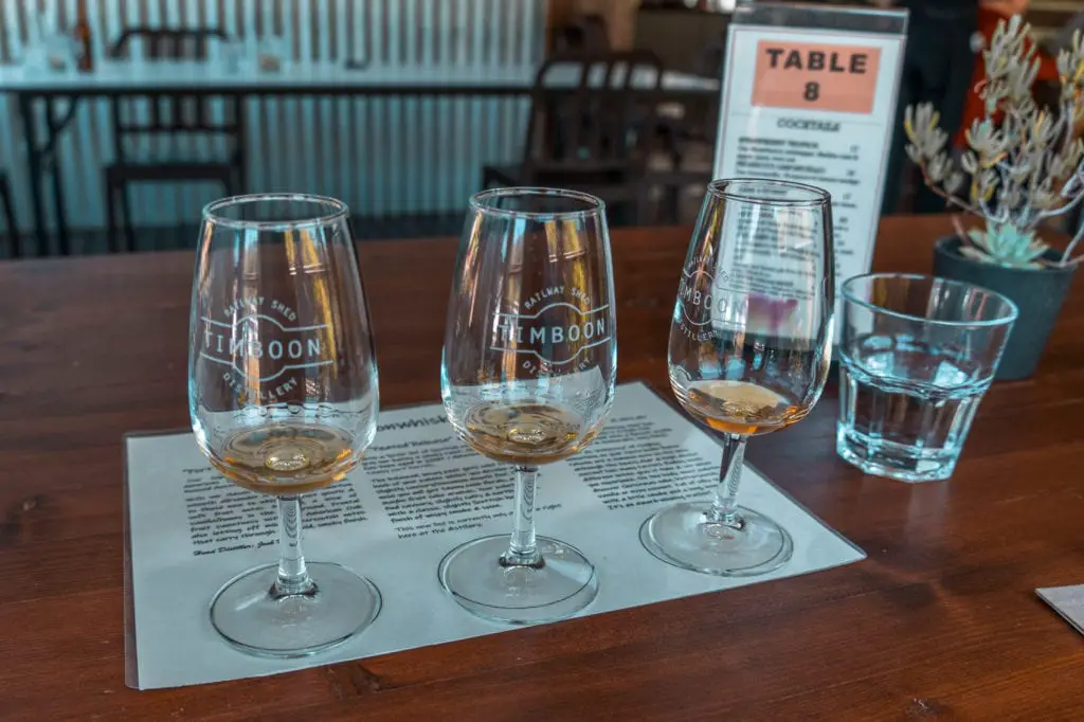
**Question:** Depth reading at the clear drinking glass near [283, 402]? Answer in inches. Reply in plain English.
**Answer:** The distance from the camera to the clear drinking glass near [283, 402] is 19.7 in.

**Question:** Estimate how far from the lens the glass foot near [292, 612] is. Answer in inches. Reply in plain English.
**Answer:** By my estimate, the glass foot near [292, 612] is 20.5 in from the camera.

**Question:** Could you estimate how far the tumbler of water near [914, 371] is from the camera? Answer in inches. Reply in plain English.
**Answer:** Relative to the camera, the tumbler of water near [914, 371] sits at a depth of 26.2 in.

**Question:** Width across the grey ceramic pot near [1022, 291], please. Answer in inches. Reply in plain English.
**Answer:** For the grey ceramic pot near [1022, 291], the width is 2.8 in.

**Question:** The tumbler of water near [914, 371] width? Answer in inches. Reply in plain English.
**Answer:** The real width of the tumbler of water near [914, 371] is roughly 3.6 in.

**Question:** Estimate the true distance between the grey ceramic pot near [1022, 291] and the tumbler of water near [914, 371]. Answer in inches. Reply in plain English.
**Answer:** The straight-line distance between the grey ceramic pot near [1022, 291] and the tumbler of water near [914, 371] is 4.2 in.

